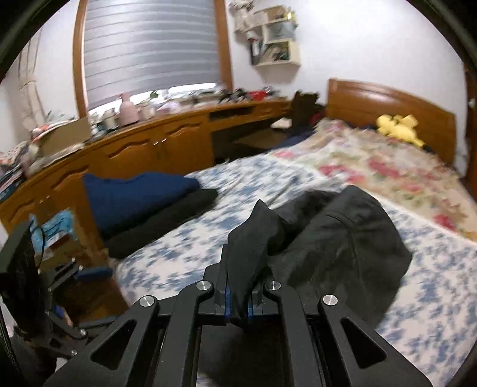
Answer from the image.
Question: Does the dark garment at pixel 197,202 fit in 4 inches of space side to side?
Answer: Yes.

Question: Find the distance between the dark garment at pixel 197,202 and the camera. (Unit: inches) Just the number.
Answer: 20.3

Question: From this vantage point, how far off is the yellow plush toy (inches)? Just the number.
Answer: 42.0

